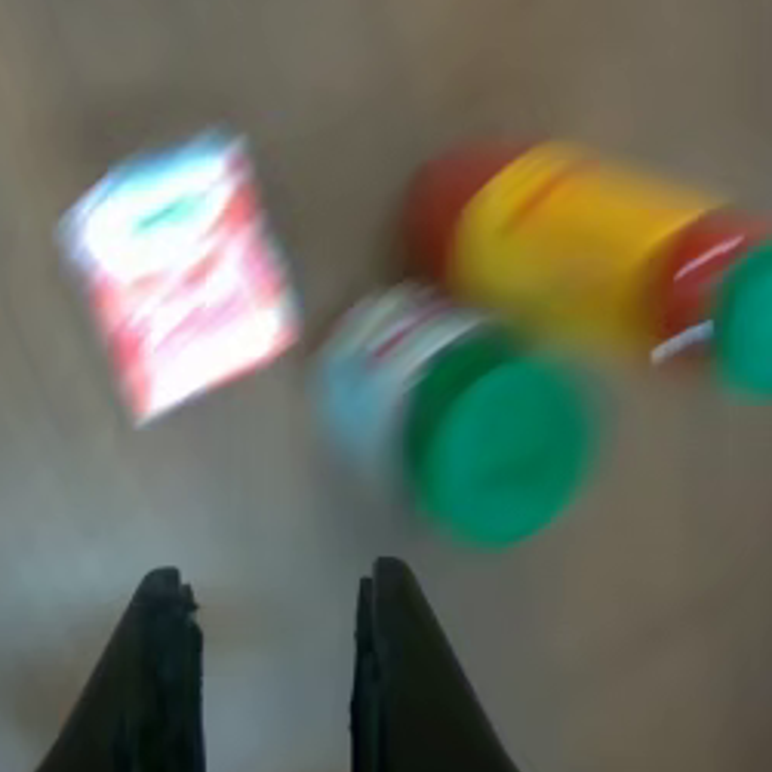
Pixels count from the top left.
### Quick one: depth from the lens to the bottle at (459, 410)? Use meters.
Approx. 0.302 m

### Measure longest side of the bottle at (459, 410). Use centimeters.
Approx. 9.8 cm

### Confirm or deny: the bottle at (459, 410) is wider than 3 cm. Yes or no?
Yes

